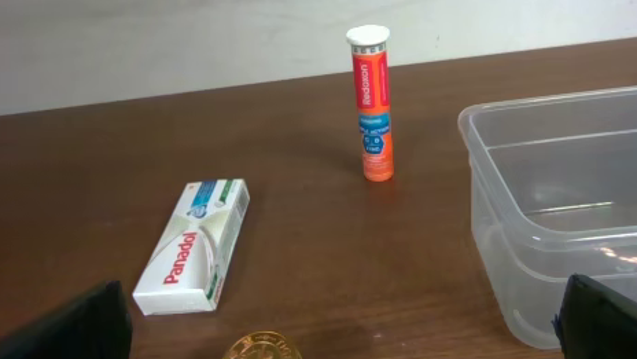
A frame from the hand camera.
Along the approach direction, how far is the container at (629, 178) past the fingertips? Answer: The container at (629, 178) is 0.225 m ahead.
You're trying to reach the white cap. Move left or right? Answer: That's right.
Is the gap between the fingertips and the white Panadol box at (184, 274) smaller than 0.4 m? Write 1 for yes and 0 for no. Answer: 1
Compute the lateral displacement of the container at (629, 178) from the center of the fingertips. Answer: Best guess: 0.217 m to the right.
If we only count the gripper's forward direction, how far is the white cap from the fingertips? Answer: 0.272 m more.
